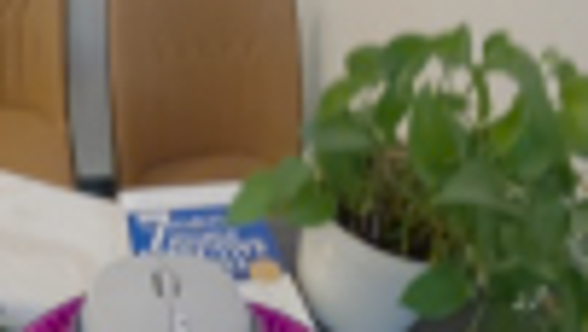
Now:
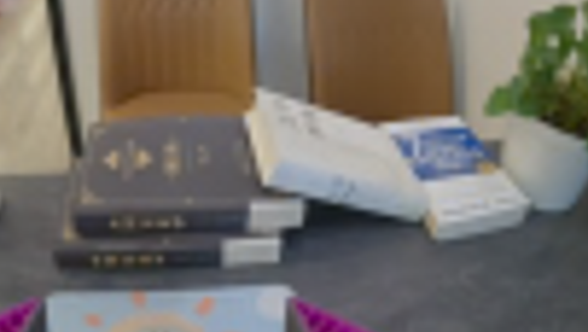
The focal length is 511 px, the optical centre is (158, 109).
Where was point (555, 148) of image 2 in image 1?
[361, 264]
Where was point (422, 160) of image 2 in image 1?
[160, 255]
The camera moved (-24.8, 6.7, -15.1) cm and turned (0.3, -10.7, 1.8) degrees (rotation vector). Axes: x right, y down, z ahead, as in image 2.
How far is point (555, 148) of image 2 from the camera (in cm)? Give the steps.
In image 1: (361, 264)
Lens distortion: too large to triangulate
Estimated depth ≈ 45.7 cm
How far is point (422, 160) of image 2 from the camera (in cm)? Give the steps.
In image 1: (160, 255)
Lens distortion: too large to triangulate
Estimated depth ≈ 58.8 cm
